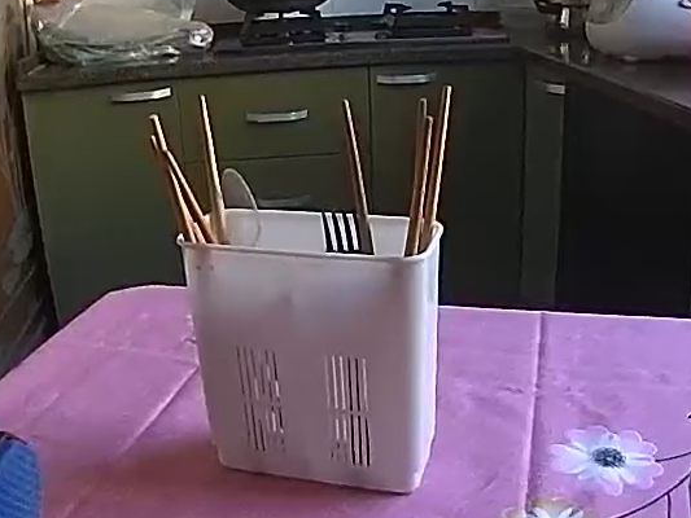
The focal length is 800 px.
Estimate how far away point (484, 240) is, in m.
2.137
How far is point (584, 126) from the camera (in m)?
1.632
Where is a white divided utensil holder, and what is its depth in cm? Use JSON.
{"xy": [314, 349], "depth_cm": 44.2}
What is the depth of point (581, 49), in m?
1.824
